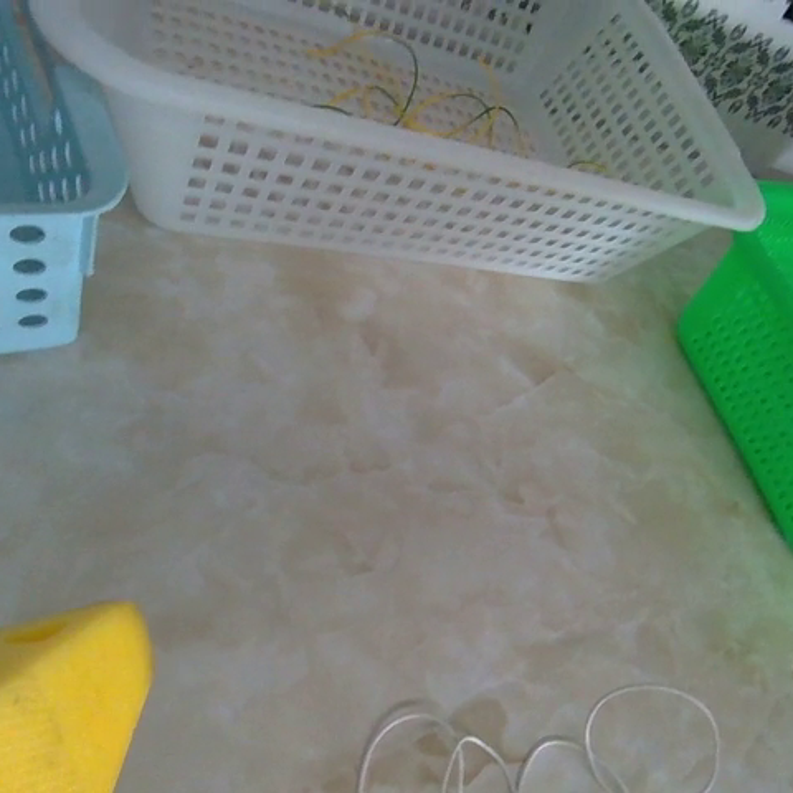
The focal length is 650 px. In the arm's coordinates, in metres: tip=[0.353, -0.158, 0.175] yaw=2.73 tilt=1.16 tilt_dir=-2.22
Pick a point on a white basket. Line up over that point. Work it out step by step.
White basket: pixel (217, 86)
Going straight down, the gripper lands at: (236, 768)
Gap right in the picture: about -0.070 m
Gap up in the picture: about 0.175 m
Picture right, in the arm's axes = (cos(yaw), sin(yaw)) = (cos(2.73), sin(2.73)) = (-0.916, 0.400)
Picture up, in the arm's axes = (-sin(yaw), cos(yaw)) = (-0.400, -0.916)
Move = gap right * picture right + gap up * picture up = -0.070 * (-0.916, 0.400) + 0.175 * (-0.400, -0.916) = (-0.006, -0.188) m
Target = tip + move = (0.353, -0.158) + (-0.006, -0.188) = (0.347, -0.346) m
Distance to move = sqrt((-0.006)^2 + (-0.188)^2) = 0.188 m
Lined up to begin with (within 0.02 m)? 0.188 >= 0.02, so no
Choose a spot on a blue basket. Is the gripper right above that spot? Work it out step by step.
Blue basket: pixel (33, 139)
Going straight down, the gripper lands at: (236, 768)
Gap right in the picture: about -0.131 m
Gap up in the picture: about 0.199 m
Picture right, in the arm's axes = (cos(yaw), sin(yaw)) = (cos(2.73), sin(2.73)) = (-0.916, 0.400)
Picture up, in the arm's axes = (-sin(yaw), cos(yaw)) = (-0.400, -0.916)
Move = gap right * picture right + gap up * picture up = -0.131 * (-0.916, 0.400) + 0.199 * (-0.400, -0.916) = (0.040, -0.235) m
Target = tip + move = (0.353, -0.158) + (0.040, -0.235) = (0.393, -0.393) m
Distance to move = sqrt(0.040^2 + (-0.235)^2) = 0.238 m
Lined up (within 0.02 m)? 0.238 >= 0.02, so no
